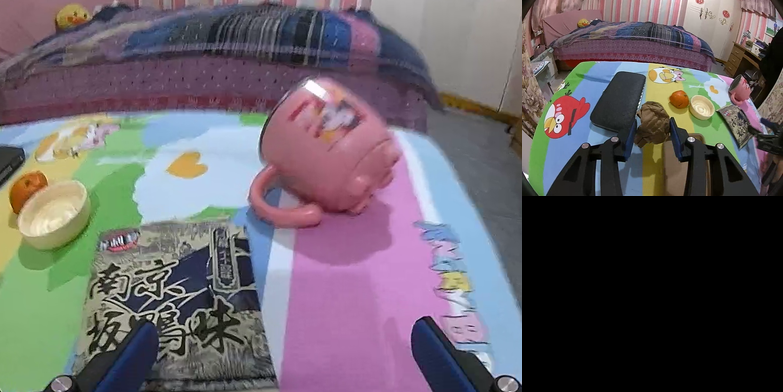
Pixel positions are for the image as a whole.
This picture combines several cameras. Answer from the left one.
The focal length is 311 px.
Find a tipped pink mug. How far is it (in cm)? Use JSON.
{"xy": [328, 160], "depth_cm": 17.6}
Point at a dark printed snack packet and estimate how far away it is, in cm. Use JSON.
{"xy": [176, 296], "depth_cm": 14.2}
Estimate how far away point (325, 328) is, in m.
0.147
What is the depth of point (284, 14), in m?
0.925
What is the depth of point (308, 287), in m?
0.166
